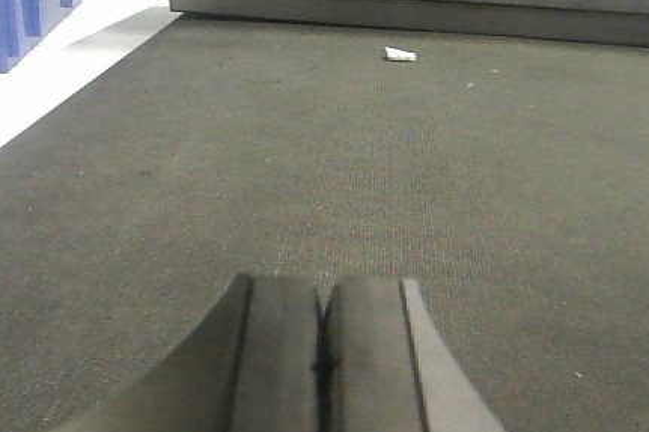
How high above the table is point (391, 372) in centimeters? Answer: It's 15.0 centimeters up.
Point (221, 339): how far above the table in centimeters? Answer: It's 15.1 centimeters up.
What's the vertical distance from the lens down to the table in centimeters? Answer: The camera is at 20.8 centimeters.
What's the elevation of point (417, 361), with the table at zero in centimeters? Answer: Its height is 15.0 centimeters.
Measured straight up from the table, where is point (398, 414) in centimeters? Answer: Its height is 15.1 centimeters.
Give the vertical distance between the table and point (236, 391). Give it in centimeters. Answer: It's 15.2 centimeters up.
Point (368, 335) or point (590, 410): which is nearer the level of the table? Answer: It's point (590, 410).
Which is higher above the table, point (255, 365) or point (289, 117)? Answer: Point (255, 365) is higher.
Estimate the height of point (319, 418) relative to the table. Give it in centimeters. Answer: It's 15.0 centimeters up.
